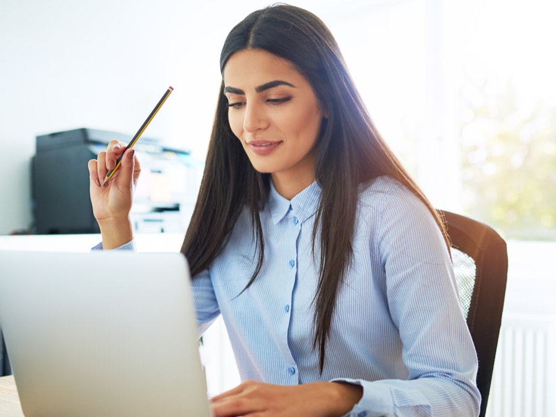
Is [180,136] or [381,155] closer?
[381,155]

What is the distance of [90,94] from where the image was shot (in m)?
2.34

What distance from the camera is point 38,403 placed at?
689 mm

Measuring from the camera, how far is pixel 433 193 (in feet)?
7.96

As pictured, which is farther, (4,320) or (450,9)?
(450,9)

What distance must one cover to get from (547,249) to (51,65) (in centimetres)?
195

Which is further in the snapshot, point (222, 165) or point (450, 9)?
point (450, 9)

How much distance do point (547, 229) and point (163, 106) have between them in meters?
1.70

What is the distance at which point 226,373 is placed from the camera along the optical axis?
8.28ft

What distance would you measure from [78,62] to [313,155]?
1.49 metres

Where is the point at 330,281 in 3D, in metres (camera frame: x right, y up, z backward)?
(0.09, -0.12, -1.00)

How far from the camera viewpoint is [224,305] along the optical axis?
1169 mm

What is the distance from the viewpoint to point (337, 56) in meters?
1.06

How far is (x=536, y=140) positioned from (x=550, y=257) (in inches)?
17.1

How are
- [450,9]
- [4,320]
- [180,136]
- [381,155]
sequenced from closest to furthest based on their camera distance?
[4,320], [381,155], [450,9], [180,136]

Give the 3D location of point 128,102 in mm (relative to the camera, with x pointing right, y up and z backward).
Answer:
(-640, 454, -2510)

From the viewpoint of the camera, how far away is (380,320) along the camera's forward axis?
3.30 ft

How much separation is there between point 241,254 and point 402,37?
65.6 inches

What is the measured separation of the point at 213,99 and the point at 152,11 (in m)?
0.53

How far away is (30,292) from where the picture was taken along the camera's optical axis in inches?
25.1

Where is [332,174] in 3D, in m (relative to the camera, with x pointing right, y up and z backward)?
(0.10, 0.06, -1.09)

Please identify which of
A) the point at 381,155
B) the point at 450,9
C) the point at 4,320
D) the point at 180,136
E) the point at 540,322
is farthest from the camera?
the point at 180,136

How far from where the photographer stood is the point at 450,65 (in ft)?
7.90
